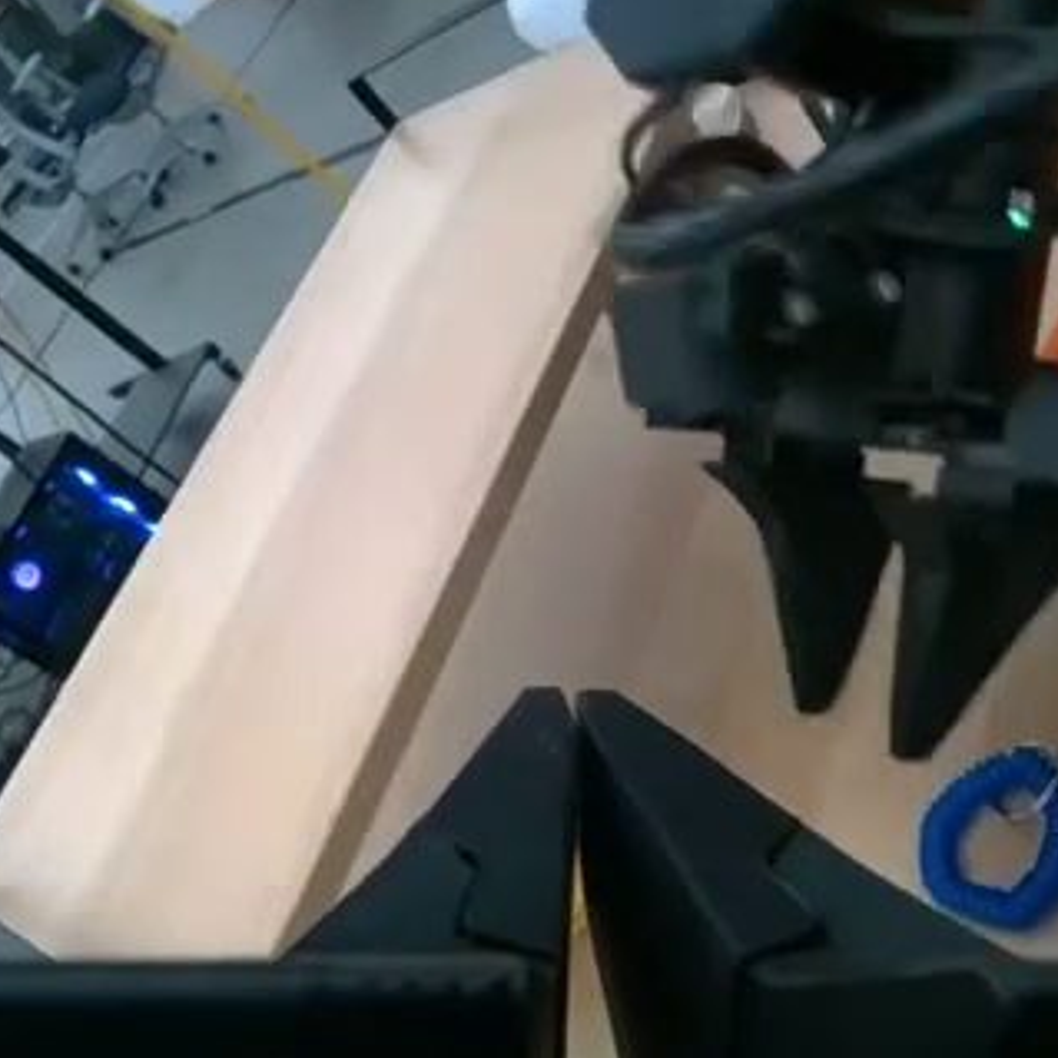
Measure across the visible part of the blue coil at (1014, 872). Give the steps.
True span ≈ 4.5 cm
Edge pixels: (965, 778), (1042, 925)
Span in pixels = √((1042 - 965)² + (925 - 778)²) = 166 px
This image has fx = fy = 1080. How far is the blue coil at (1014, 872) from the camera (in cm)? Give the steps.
Distance from the camera = focal length × true span / span in pixels = 1080 × 4.5 / 166 = 29.3 cm
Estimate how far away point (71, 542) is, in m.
2.48
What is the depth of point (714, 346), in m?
0.24
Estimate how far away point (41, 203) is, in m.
4.42
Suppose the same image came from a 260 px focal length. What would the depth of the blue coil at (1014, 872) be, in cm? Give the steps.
Distance from the camera = focal length × true span / span in pixels = 260 × 4.5 / 166 = 7.0 cm
